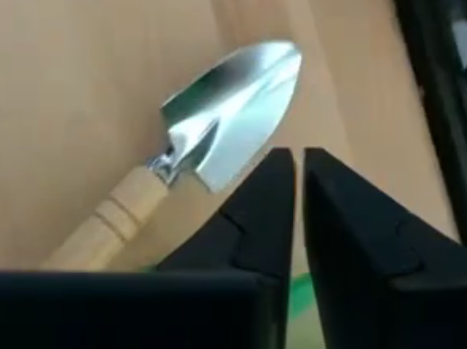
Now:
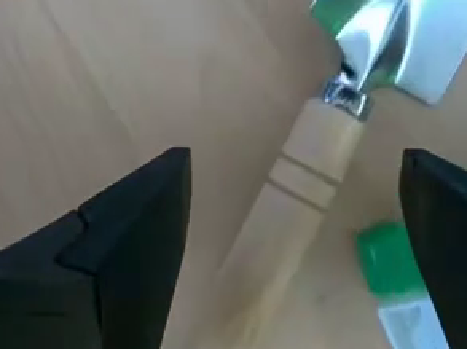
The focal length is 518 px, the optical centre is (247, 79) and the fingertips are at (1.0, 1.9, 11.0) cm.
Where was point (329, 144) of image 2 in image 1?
[143, 197]
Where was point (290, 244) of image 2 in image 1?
[96, 260]
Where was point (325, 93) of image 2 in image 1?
[151, 163]
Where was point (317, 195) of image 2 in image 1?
[126, 229]
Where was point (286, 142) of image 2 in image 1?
[114, 188]
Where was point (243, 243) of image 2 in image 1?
[63, 251]
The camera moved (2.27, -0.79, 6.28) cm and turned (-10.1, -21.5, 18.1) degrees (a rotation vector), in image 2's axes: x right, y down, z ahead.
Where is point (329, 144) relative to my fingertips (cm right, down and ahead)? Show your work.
Match in image 1: (143, 197)
Lens distortion: small
Without the rotation = (143, 197) rotated by (10.1, 21.5, -18.1) degrees = (364, 100)
Parallax in y = 100 - 144 = -44 px
Pixels from centre = 100 - 79 = 21 px
Depth = (focal length * move down - pixels from centre * move ahead) / parallax = (518 * (-0.79) - 21 * 6.28) / (-44) = (-409.22 - 131.88) / (-44) = -541.1 / (-44) = 12.3 cm
Right of the camera = (x - centre x) * depth / focal length = (329 - 247) * 12.3 / 518 = 1.9 cm
Down from the camera = (y - centre y) * depth / focal length = (144 - 79) * 12.3 / 518 = 1.5 cm
Offset = (right, down, depth) - fingertips = (1.9, 1.5, 12.3) - (1.0, 1.9, 11.0) = (0.9, -0.4, 1.3) cm
Would the fingertips close on that exact spot? maybe
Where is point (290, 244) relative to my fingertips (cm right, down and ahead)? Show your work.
Match in image 1: (96, 260)
Lens distortion: small
Without the rotation = (96, 260) rotated by (10.1, 21.5, -18.1) degrees = (340, 166)
Parallax in y = 166 - 244 = -78 px
Pixels from centre = 166 - 79 = 87 px
Depth = (focal length * move down - pixels from centre * move ahead) / parallax = (518 * (-0.79) - 87 * 6.28) / (-78) = (-409.22 - 546.36) / (-78) = -955.58 / (-78) = 12.3 cm
Right of the camera = (x - centre x) * depth / focal length = (290 - 247) * 12.3 / 518 = 1.0 cm
Down from the camera = (y - centre y) * depth / focal length = (244 - 79) * 12.3 / 518 = 3.9 cm
Offset = (right, down, depth) - fingertips = (1.0, 3.9, 12.3) - (1.0, 1.9, 11.0) = (0.0, 2.0, 1.3) cm
Would the fingertips close on that exact spot? no
